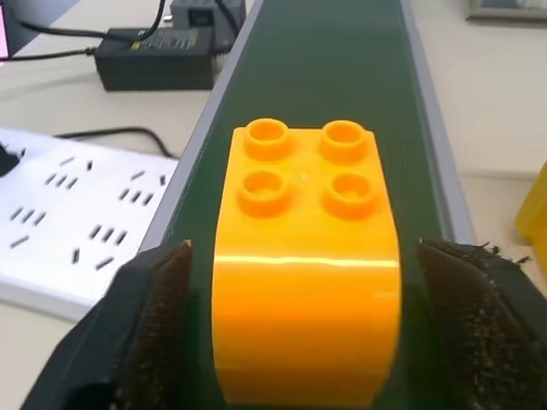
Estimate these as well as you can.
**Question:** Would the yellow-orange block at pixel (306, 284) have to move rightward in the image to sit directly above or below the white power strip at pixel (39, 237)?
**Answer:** No

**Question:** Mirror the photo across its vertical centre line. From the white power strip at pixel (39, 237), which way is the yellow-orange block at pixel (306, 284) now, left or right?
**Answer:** Left

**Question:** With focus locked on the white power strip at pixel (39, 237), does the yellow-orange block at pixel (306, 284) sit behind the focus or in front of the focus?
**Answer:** In front of the focus

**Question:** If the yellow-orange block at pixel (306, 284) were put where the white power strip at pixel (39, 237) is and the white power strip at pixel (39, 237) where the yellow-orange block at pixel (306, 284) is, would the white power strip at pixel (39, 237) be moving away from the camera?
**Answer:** No

